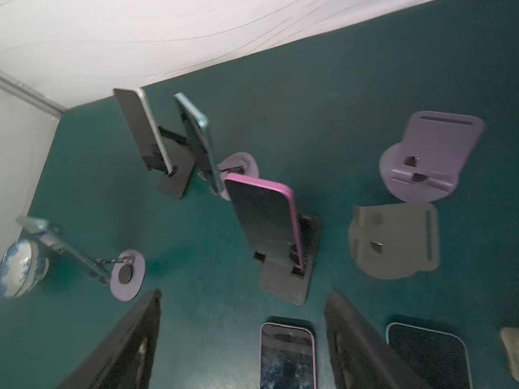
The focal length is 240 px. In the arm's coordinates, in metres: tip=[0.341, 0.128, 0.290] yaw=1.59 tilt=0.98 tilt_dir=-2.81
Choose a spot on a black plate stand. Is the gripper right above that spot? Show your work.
Black plate stand: pixel (283, 286)
Spot straight below the gripper: (324, 293)
Gap right in the picture ~ -0.052 m
Gap up in the picture ~ 0.009 m
Picture right, in the arm's axes = (cos(yaw), sin(yaw)) = (cos(1.59), sin(1.59)) = (-0.019, 1.000)
Picture up, in the arm's axes = (-sin(yaw), cos(yaw)) = (-1.000, -0.019)
Move = gap right * picture right + gap up * picture up = -0.052 * (-0.019, 1.000) + 0.009 * (-1.000, -0.019) = (-0.008, -0.052) m
Goal = tip + move = (0.341, 0.128) + (-0.008, -0.052) = (0.333, 0.076) m
Distance to move = sqrt((-0.008)**2 + (-0.052)**2) = 0.053 m
Lined up (within 0.02 m)? 0.053 >= 0.02, so no
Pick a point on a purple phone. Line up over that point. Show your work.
Purple phone: pixel (269, 219)
Spot straight below the gripper: (324, 293)
Gap right in the picture ~ -0.027 m
Gap up in the picture ~ 0.065 m
Picture right, in the arm's axes = (cos(yaw), sin(yaw)) = (cos(1.59), sin(1.59)) = (-0.019, 1.000)
Picture up, in the arm's axes = (-sin(yaw), cos(yaw)) = (-1.000, -0.019)
Move = gap right * picture right + gap up * picture up = -0.027 * (-0.019, 1.000) + 0.065 * (-1.000, -0.019) = (-0.064, -0.028) m
Goal = tip + move = (0.341, 0.128) + (-0.064, -0.028) = (0.277, 0.100) m
Distance to move = sqrt((-0.064)**2 + (-0.028)**2) = 0.070 m
Lined up already (within 0.02 m)? 0.070 >= 0.02, so no
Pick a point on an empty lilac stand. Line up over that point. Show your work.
Empty lilac stand: pixel (433, 152)
Spot straight below the gripper: (324, 293)
Gap right in the picture ~ 0.140 m
Gap up in the picture ~ 0.126 m
Picture right, in the arm's axes = (cos(yaw), sin(yaw)) = (cos(1.59), sin(1.59)) = (-0.019, 1.000)
Picture up, in the arm's axes = (-sin(yaw), cos(yaw)) = (-1.000, -0.019)
Move = gap right * picture right + gap up * picture up = 0.140 * (-0.019, 1.000) + 0.126 * (-1.000, -0.019) = (-0.129, 0.138) m
Goal = tip + move = (0.341, 0.128) + (-0.129, 0.138) = (0.212, 0.266) m
Distance to move = sqrt((-0.129)**2 + 0.138**2) = 0.189 m
Lined up already (within 0.02 m)? 0.189 >= 0.02, so no
